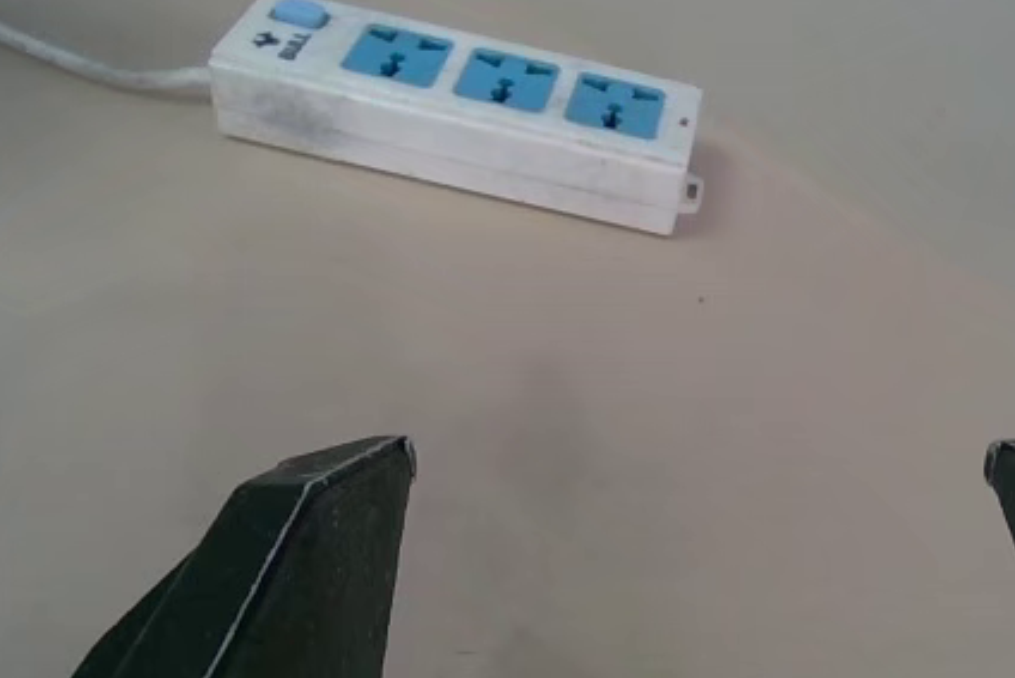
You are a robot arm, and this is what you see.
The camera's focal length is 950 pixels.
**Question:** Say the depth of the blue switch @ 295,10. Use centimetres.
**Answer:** about 32.9 cm

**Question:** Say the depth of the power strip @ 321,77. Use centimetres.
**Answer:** about 31.1 cm

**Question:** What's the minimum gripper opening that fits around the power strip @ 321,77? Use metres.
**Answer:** about 0.055 m

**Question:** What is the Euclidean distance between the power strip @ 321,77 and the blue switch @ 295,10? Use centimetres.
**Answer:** about 3.7 cm

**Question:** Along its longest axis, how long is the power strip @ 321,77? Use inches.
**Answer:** about 6.3 in

